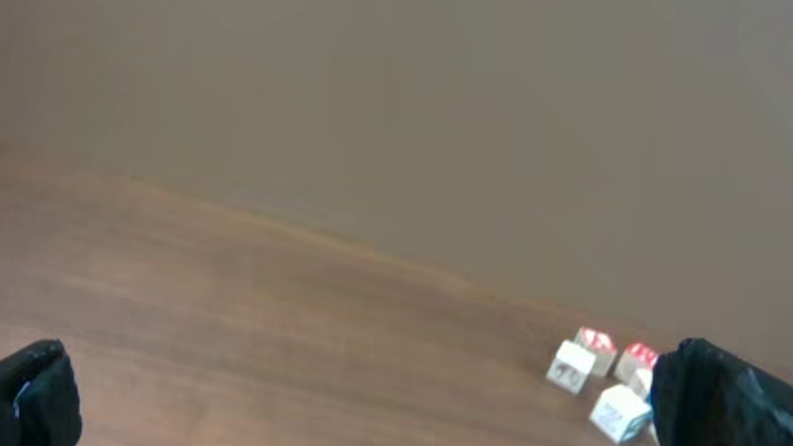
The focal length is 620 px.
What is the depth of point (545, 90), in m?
0.613
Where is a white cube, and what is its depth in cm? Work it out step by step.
Pixel: (621, 416)
Opposite edges: (601, 397), (639, 431)
Apparent span = √((639 - 601)² + (431 - 397)²) = 51 px
Real span ≈ 4.1 cm
Depth = focal length × real span / apparent span = 620 × 4.1 / 51 = 49.8 cm
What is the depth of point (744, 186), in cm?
63.1
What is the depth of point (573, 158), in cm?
63.6
